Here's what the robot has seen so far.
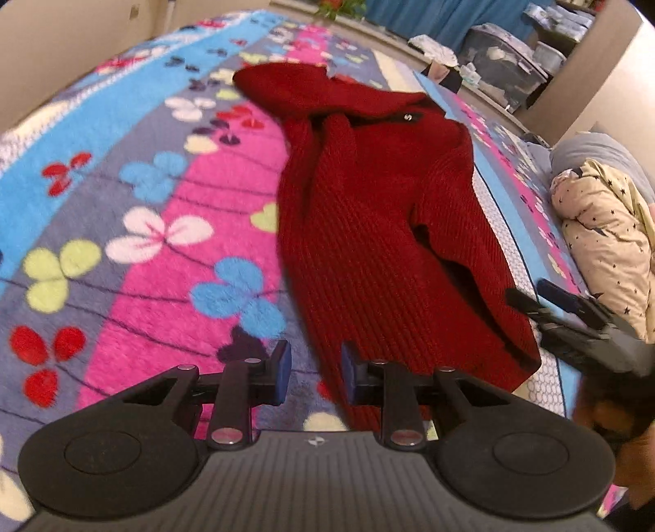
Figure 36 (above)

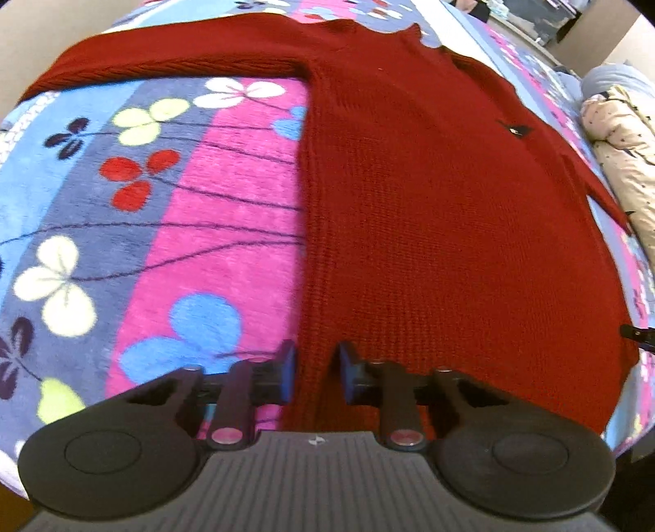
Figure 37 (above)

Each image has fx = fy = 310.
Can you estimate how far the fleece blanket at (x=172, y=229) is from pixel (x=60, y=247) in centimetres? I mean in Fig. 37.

approx. 8.3 centimetres

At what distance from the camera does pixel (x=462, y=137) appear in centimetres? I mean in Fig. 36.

approx. 46.4 centimetres

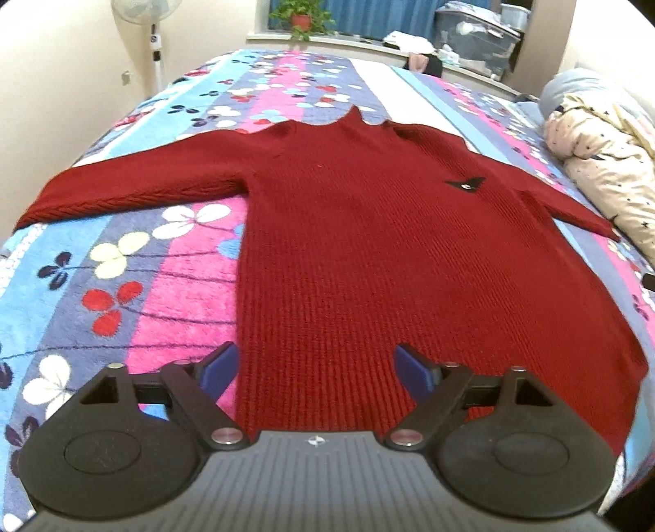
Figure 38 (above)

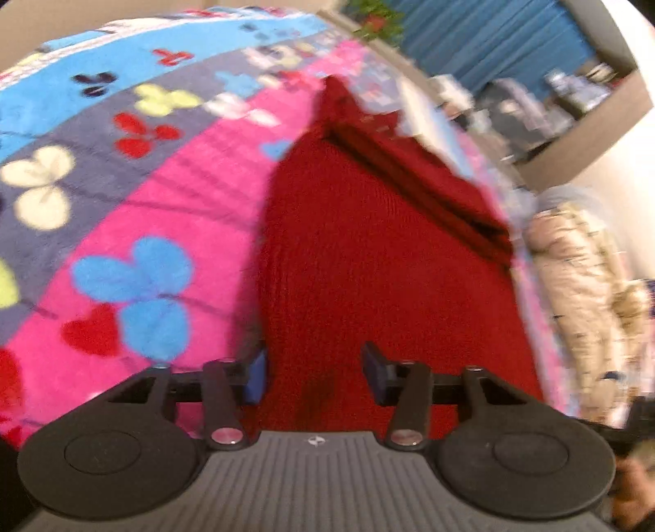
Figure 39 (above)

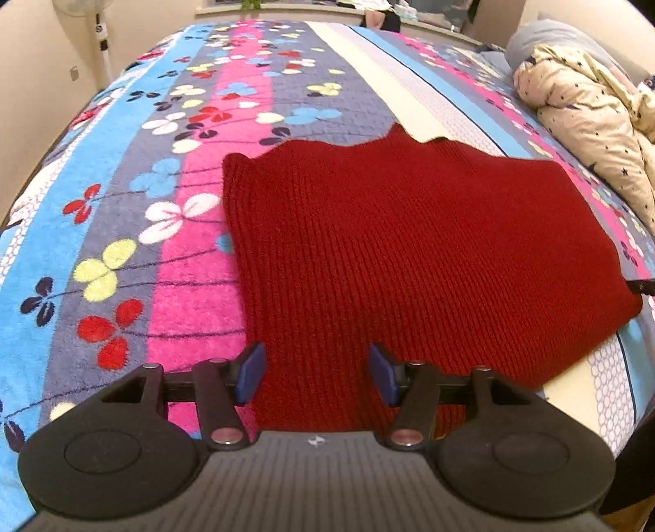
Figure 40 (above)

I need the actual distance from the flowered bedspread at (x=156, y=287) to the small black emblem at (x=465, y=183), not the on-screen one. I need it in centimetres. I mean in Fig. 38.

approx. 44.8 centimetres

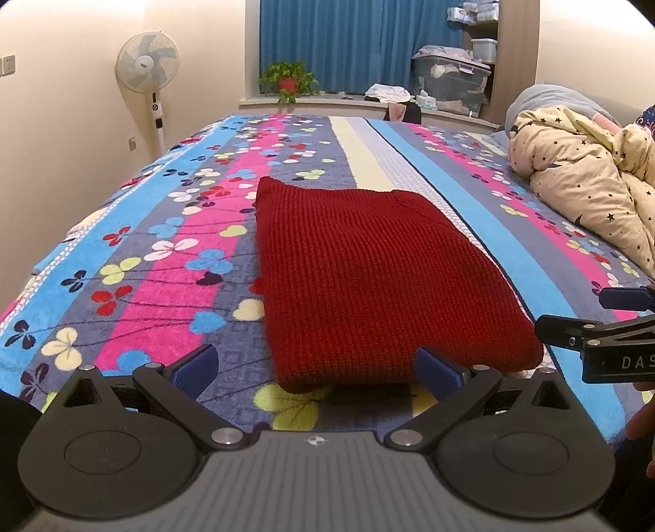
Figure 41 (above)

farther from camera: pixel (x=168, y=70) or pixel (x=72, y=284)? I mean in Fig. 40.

pixel (x=168, y=70)

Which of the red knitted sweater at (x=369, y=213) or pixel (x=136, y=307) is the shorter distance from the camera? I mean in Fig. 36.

pixel (x=136, y=307)

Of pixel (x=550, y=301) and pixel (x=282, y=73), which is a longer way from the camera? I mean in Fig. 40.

pixel (x=282, y=73)

